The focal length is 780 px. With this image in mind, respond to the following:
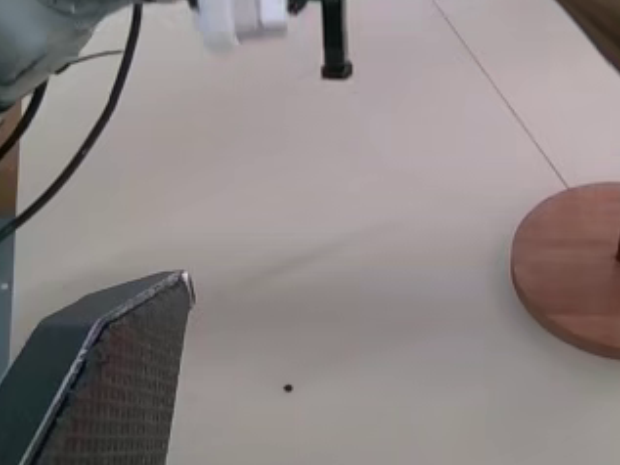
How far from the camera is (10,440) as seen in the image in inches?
2.52

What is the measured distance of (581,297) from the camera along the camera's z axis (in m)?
0.447

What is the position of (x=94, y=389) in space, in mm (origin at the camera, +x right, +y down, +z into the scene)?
(-20, 14, 72)

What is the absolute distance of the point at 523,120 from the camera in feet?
1.933

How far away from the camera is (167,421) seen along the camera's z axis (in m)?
0.092

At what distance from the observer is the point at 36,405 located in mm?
67

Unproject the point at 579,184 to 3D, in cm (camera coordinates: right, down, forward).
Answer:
(18.8, -3.3, 52.8)

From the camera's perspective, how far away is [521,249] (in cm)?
48.3

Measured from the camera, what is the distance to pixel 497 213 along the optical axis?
519 mm

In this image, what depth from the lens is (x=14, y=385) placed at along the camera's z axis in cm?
7.0

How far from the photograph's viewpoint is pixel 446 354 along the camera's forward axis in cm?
44.0

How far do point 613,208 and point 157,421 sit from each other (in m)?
0.462

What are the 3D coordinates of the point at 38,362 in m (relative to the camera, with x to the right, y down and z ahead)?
(-0.025, 0.012, 0.073)
